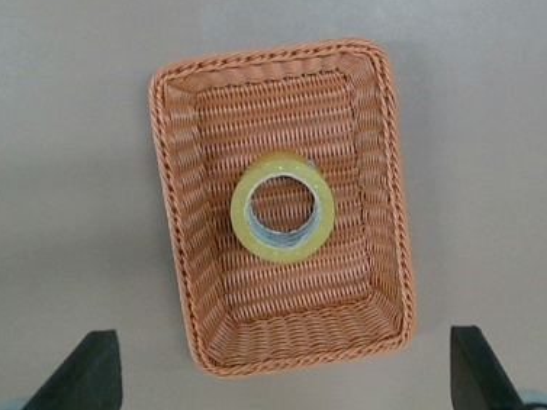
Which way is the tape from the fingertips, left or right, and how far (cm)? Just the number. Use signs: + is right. -3.2
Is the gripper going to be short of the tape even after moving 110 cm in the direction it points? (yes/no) No
